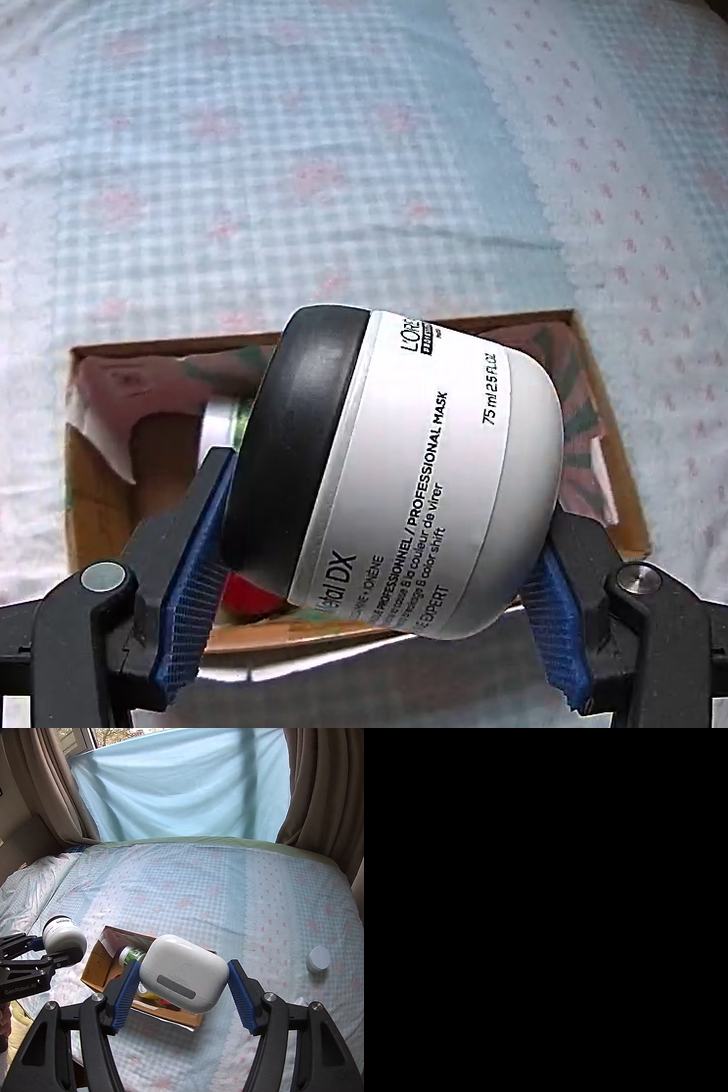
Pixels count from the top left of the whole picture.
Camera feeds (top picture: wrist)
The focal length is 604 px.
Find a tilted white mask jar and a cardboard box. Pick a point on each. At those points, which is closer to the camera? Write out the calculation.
Tilted white mask jar: at (412, 467), depth ≈ 8.1 cm
Cardboard box: at (617, 484), depth ≈ 33.3 cm
Comparison: 8.1 < 33.3
Closer to the camera: tilted white mask jar
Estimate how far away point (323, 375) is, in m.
0.09
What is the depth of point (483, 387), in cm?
8.9
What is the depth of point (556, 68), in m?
0.62
